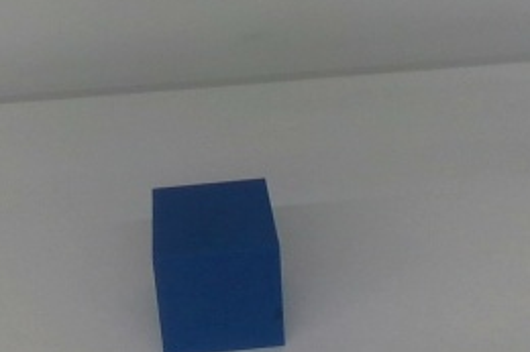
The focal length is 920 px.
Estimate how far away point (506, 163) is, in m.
0.493
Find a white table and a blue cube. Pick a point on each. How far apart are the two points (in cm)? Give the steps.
White table: pixel (494, 161), depth ≈ 49.4 cm
Blue cube: pixel (219, 267), depth ≈ 35.4 cm
Offset in the image plane ≈ 14.8 cm
Depth offset = 49.4 - 35.4 = 14.0 cm
Straight-line distance = √(offset in the image plane² + depth offset²) = √(14.8² + 14.0²) = 20.4 cm
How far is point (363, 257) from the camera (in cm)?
42.7
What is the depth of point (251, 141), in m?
0.526
